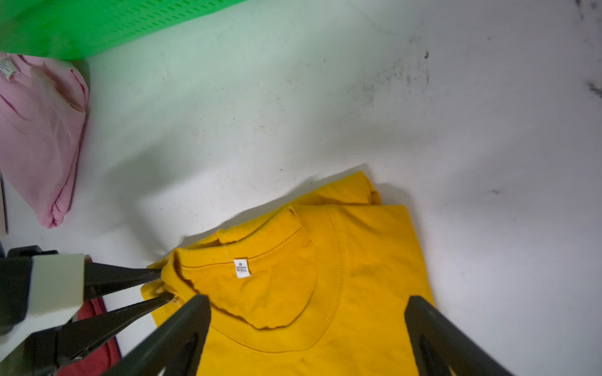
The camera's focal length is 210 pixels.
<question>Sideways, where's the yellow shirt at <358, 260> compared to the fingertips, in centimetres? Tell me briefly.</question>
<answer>3.8cm to the right, more or less.</answer>
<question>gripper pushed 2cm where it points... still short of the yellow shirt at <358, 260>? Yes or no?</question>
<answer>Yes.</answer>
